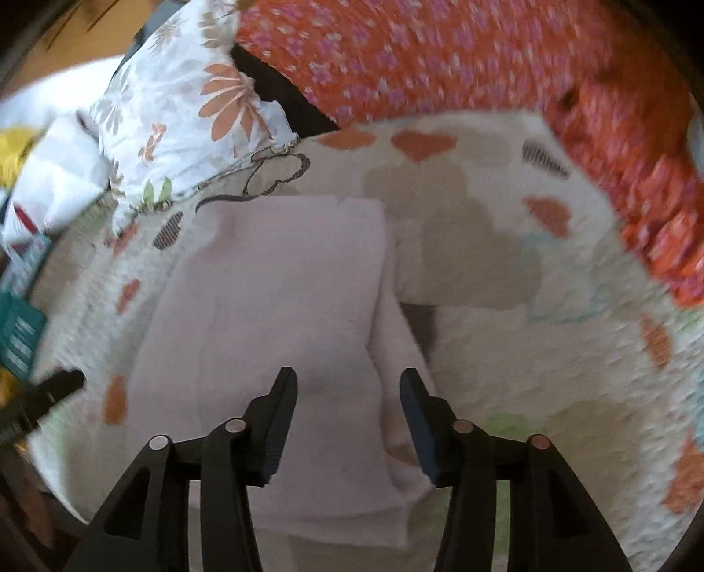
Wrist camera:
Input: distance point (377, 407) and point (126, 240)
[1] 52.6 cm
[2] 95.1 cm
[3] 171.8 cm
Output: [1]
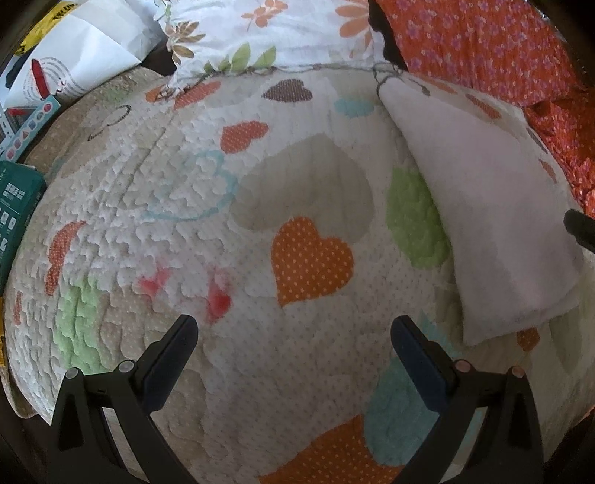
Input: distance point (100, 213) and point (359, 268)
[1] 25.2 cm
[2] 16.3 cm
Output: [1]
